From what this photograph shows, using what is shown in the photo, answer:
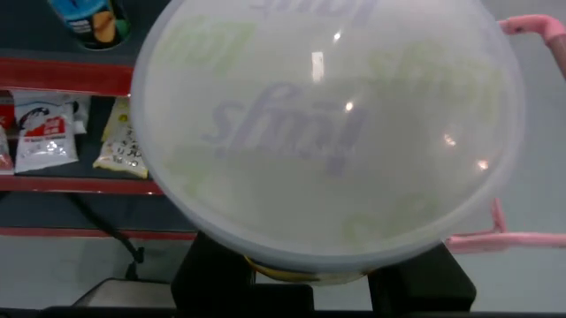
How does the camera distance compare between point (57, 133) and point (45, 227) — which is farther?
point (45, 227)

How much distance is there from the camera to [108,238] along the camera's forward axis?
3.664 ft

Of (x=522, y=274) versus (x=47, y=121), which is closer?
(x=47, y=121)

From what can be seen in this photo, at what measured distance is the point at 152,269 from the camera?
111.3 cm

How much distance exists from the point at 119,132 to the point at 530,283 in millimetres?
1680

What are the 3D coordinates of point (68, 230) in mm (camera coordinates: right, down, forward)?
(-773, 259, 1049)

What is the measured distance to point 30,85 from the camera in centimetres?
35.8

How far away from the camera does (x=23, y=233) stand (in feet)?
3.45

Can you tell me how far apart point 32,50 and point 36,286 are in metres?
1.10

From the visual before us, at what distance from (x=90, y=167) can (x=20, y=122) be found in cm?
19.4

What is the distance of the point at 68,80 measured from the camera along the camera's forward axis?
0.36 meters

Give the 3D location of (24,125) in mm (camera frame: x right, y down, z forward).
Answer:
(-623, -83, 701)

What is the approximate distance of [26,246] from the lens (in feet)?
3.56

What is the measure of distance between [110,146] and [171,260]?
0.59 meters

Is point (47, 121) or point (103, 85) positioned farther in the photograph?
point (47, 121)

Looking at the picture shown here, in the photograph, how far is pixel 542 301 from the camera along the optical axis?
1220 mm

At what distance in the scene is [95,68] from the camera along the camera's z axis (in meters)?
0.35

